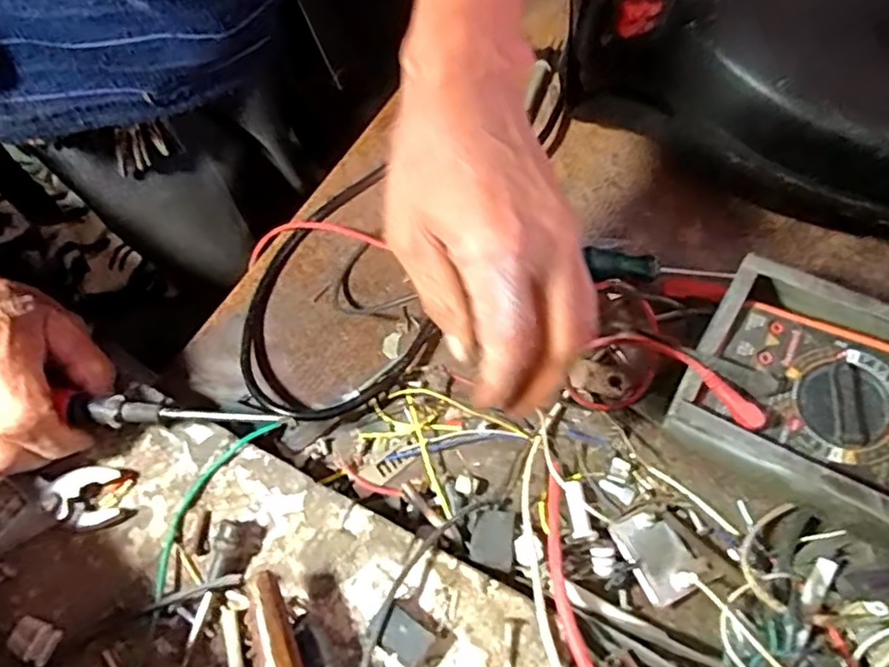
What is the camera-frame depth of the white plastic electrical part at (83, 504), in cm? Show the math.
Edge pixels: (37, 493), (137, 477)
True span across the line of sight ~ 5.2 cm
Apparent span = sqrt((137 - 37)**2 + (493 - 477)**2) = 101 px
Focal length ~ 640 px
Distance from the camera = focal length * true span / apparent span = 640 * 5.2 / 101 = 33.0 cm
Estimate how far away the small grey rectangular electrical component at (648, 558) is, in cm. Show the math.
Edge pixels: (631, 516), (681, 599)
True span across the line of sight ~ 5.2 cm
Apparent span = sqrt((681 - 631)**2 + (599 - 516)**2) = 97 px
Distance from the camera = focal length * true span / apparent span = 640 * 5.2 / 97 = 34.3 cm
